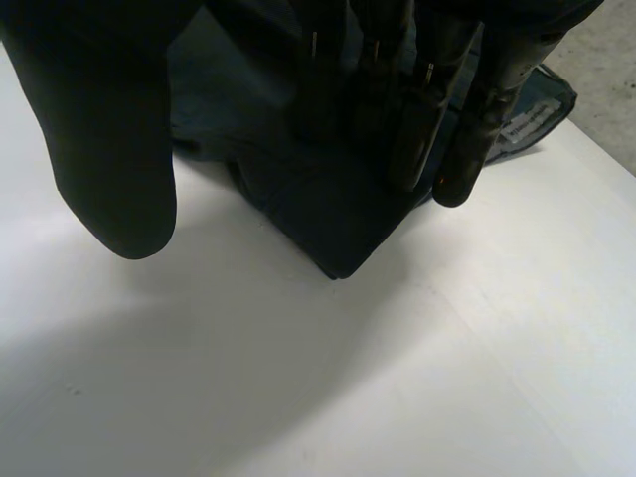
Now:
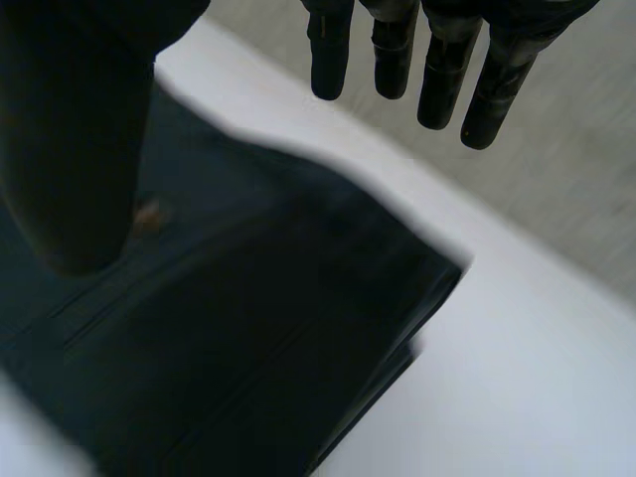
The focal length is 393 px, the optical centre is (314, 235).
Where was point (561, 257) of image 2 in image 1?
out of view
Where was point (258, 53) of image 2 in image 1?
out of view
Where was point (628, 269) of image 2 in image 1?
out of view
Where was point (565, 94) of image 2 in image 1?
out of view
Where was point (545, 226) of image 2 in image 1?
out of view
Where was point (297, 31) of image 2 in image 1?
out of view
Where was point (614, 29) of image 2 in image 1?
out of view
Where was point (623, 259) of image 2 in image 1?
out of view
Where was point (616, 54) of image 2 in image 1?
out of view
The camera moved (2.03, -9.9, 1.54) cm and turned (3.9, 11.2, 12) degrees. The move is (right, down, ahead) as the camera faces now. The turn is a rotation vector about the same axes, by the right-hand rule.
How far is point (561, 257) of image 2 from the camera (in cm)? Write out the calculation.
In image 1: out of view, so can't triangulate
Depth ≈ 57.8 cm
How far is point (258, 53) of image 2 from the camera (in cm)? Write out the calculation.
In image 1: out of view, so can't triangulate
Depth ≈ 74.8 cm
